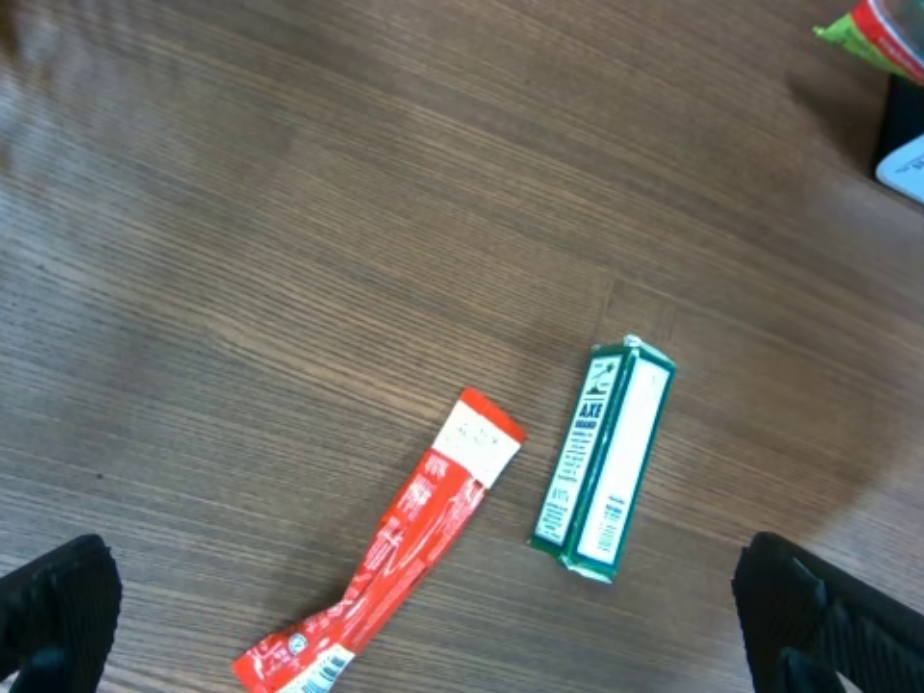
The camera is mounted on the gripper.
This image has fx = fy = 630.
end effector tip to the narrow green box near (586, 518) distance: 17.4 cm
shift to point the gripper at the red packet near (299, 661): 5.0 cm to the left; 14.0 cm down
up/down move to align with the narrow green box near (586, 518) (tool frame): 10.1 cm down
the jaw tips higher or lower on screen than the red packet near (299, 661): higher
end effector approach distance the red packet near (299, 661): 9.0 cm
